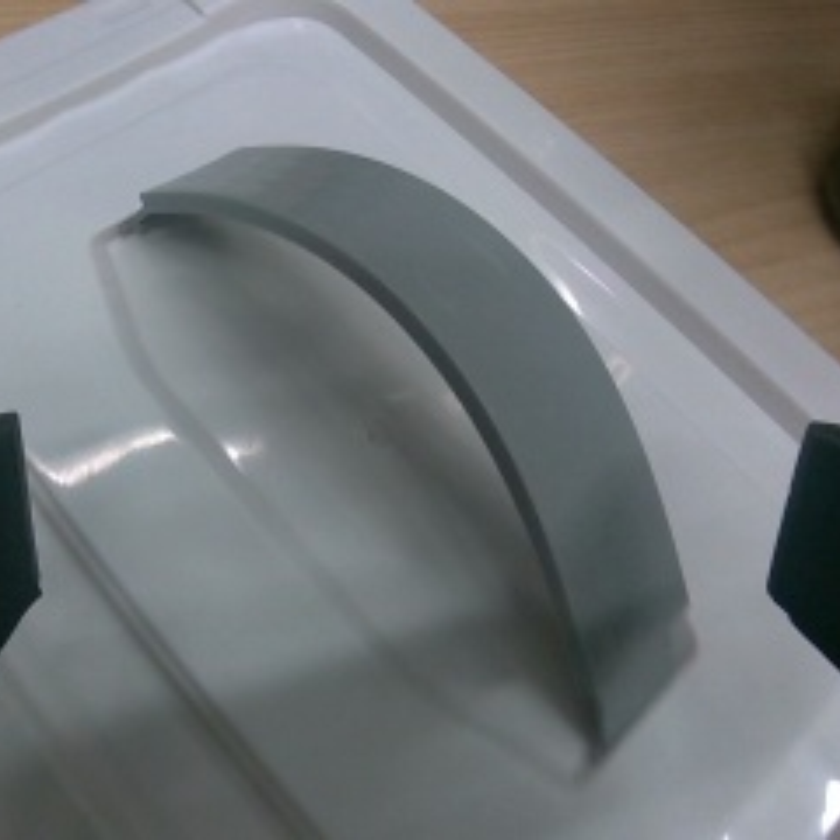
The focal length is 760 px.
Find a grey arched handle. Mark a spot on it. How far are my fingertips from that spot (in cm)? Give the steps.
Where the fingertips would meet: pixel (397, 470), depth ≈ 11.4 cm
Grey arched handle: pixel (323, 194), depth ≈ 13.1 cm
Forward = object depth − fingertip depth = 13.1 − 11.4 = 1.7 cm
Right of the fingertips ≈ -1.1 cm
Down from the fingertips ≈ -4.6 cm
Total distance = √(forward² + right² + down²) = √(1.7² + (-1.1)² + (-4.6)²) = 5.0 cm
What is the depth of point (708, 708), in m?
0.13
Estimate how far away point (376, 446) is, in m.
0.14
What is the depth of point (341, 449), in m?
0.14
